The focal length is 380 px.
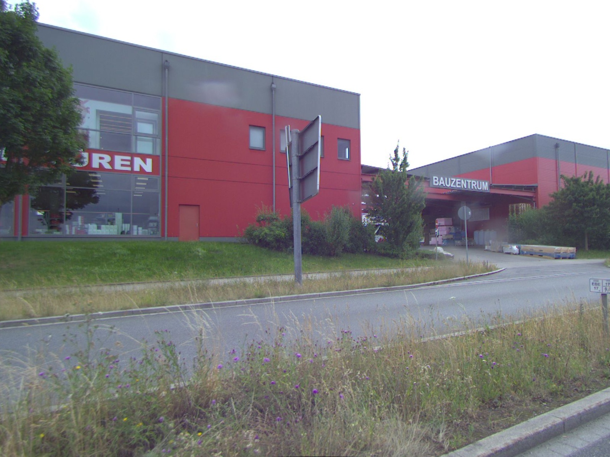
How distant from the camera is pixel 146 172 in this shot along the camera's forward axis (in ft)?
71.9

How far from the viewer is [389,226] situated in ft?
74.1

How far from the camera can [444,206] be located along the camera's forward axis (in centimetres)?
4887

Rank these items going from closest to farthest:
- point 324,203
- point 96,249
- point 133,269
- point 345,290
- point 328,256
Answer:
point 345,290 < point 133,269 < point 96,249 < point 328,256 < point 324,203

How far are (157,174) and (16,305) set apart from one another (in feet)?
51.1

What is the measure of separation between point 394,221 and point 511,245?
46.0 feet

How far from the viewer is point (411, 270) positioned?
1256 cm

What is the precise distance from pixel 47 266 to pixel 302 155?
10.4 m

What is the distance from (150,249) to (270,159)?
10540mm

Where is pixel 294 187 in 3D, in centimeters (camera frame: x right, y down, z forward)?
(-34, -131, 1254)

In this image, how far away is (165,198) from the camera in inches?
874

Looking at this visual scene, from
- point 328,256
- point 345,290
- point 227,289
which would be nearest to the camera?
point 345,290

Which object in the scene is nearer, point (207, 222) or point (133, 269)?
point (133, 269)

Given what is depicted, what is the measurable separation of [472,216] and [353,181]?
936 inches

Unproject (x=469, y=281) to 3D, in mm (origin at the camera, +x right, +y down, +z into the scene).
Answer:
(5272, 1638, 11840)

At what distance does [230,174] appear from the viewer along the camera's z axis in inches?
944

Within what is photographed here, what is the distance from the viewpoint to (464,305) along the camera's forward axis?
8007 mm

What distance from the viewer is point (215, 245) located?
1946 centimetres

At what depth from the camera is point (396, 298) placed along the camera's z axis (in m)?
8.92

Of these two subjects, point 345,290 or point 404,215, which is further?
point 404,215

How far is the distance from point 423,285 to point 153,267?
412 inches

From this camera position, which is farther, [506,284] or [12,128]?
[12,128]

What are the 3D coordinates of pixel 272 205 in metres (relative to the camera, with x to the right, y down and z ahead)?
(-2.16, -1.45, 24.88)
